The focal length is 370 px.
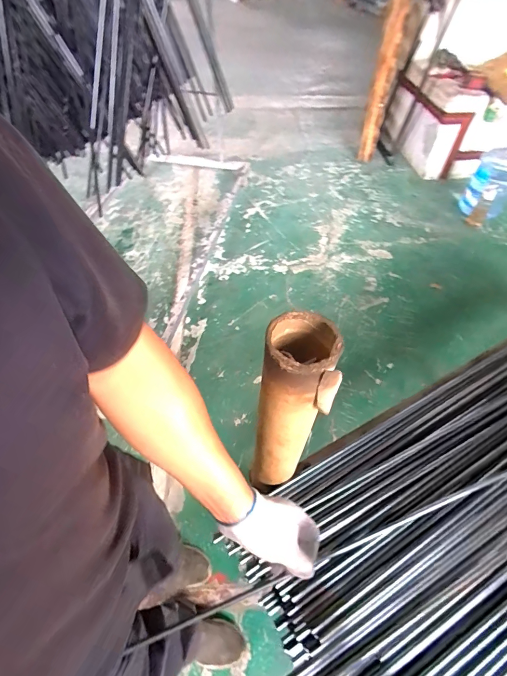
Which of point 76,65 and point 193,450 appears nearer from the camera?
point 193,450

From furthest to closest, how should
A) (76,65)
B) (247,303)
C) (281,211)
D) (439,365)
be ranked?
(281,211) > (247,303) > (439,365) > (76,65)

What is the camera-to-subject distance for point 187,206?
2.361 meters

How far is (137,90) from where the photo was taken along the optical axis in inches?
51.55

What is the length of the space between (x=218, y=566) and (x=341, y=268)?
1.509 m

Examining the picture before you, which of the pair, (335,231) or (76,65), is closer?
(76,65)

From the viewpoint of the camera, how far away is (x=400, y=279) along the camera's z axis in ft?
6.403

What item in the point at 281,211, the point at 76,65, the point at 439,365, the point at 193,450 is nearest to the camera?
the point at 193,450

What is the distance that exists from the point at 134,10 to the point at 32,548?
1.359 m

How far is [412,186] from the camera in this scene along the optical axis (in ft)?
7.889

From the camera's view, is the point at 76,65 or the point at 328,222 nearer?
the point at 76,65

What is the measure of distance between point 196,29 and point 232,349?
1.314 metres

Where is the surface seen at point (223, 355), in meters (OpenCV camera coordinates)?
(-0.140, 0.082, 1.722)

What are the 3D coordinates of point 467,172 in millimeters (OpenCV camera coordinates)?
(1361, -1049, 2355)

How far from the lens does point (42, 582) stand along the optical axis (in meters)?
0.241

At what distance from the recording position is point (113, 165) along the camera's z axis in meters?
1.305

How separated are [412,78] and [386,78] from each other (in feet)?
0.764

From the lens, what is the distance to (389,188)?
7.731 ft

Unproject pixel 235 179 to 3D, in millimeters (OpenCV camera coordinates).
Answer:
(-120, -1051, 2453)

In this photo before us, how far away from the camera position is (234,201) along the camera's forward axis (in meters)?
2.353

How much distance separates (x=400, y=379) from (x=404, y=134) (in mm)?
1736

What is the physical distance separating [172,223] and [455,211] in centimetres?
170.9

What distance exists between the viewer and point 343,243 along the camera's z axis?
2142 mm
